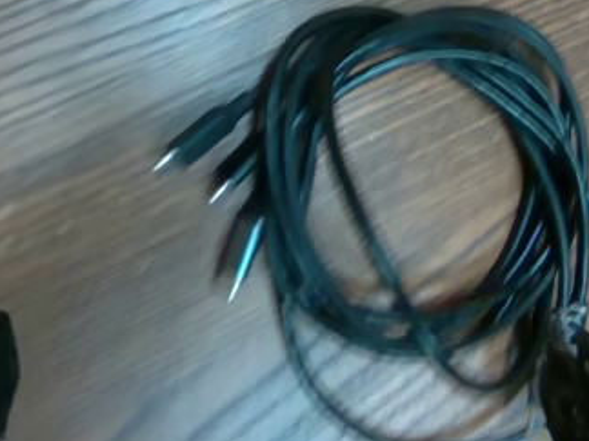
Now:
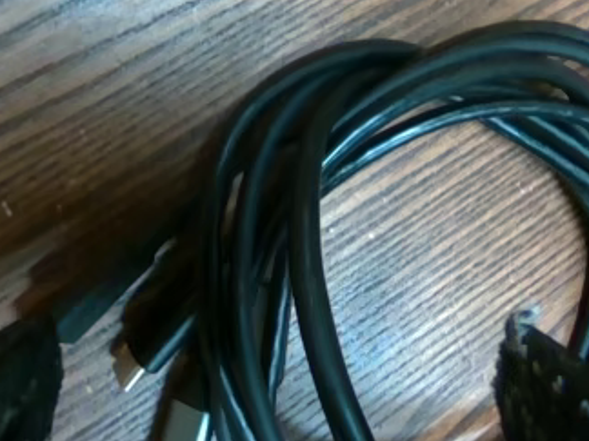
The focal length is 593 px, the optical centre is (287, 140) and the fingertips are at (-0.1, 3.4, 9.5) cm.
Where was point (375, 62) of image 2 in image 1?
[376, 19]
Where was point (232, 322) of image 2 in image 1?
[281, 152]
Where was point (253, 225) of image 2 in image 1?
[297, 98]
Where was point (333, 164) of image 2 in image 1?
[348, 74]
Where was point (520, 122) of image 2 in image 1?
[472, 72]
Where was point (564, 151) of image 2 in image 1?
[502, 94]
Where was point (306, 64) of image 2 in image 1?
[337, 18]
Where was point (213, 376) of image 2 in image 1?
[267, 189]
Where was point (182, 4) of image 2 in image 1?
out of view
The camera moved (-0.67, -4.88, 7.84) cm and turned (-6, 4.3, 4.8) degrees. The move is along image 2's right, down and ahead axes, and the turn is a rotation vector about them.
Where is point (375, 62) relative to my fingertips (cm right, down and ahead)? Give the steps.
Same point in image 1: (376, 19)
Lens distortion: small
Corrected for the turn = (376, 19) rotated by (6, -4.3, -4.8) degrees = (320, -51)
Disparity in y = -51 - 62 = -113 px
Pixels from centre = -51 - 140 = -191 px
Depth = (focal length × move down - pixels from centre × move ahead) / disparity = (593 × (-4.88) - (-191) × 7.84) / (-113) = (-2893.84 - (-1497.44)) / (-113) = -1396.4 / (-113) = 12.4 cm
Right of the camera = (x - centre x) × depth / focal length = (375 - 287) × 12.4 / 593 = 1.8 cm
Down from the camera = (y - centre y) × depth / focal length = (62 - 140) × 12.4 / 593 = -1.6 cm
From the fingertips = (right, down, depth) - fingertips = (1.8, -1.6, 12.4) - (-0.1, 3.4, 9.5) = (1.9, -5.0, 2.9) cm
Is that point where the fingertips would close? no
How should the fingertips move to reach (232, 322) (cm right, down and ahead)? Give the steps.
Same point in image 1: (281, 152)
Lens distortion: small
Corrected for the turn = (281, 152) rotated by (6, -4.3, -4.8) degrees = (235, 92)
Disparity in y = 92 - 322 = -230 px
Pixels from centre = 92 - 140 = -48 px
Depth = (focal length × move down - pixels from centre × move ahead) / disparity = (593 × (-4.88) - (-48) × 7.84) / (-230) = (-2893.84 - (-376.32)) / (-230) = -2517.52 / (-230) = 10.9 cm
Right of the camera = (x - centre x) × depth / focal length = (232 - 287) × 10.9 / 593 = -1.0 cm
Down from the camera = (y - centre y) × depth / focal length = (322 - 140) × 10.9 / 593 = 3.3 cm
From the fingertips = (right, down, depth) - fingertips = (-1.0, 3.3, 10.9) - (-0.1, 3.4, 9.5) = (-0.9, -0.1, 1.4) cm
Is that point where the fingertips would close? maybe
